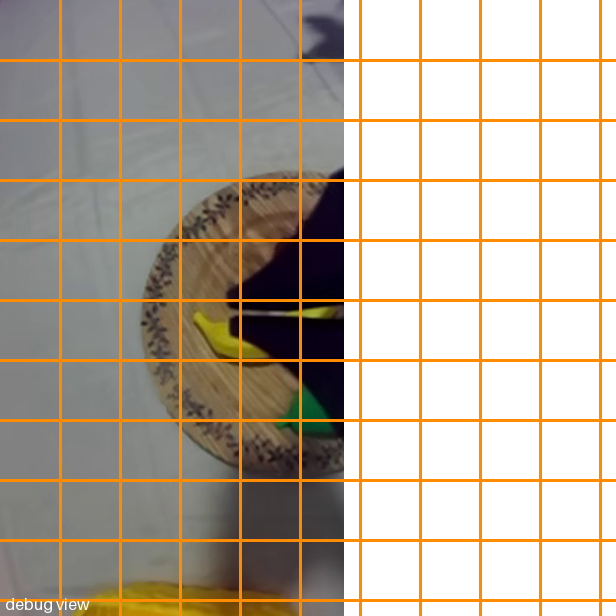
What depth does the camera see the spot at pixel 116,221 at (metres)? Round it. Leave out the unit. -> 0.51
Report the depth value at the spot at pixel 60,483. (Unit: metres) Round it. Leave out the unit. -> 0.43
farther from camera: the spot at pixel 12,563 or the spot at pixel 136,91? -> spot at pixel 136,91
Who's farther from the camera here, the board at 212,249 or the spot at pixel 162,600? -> board at 212,249
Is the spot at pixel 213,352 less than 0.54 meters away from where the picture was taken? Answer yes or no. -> Yes
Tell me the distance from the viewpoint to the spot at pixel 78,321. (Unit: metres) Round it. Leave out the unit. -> 0.48
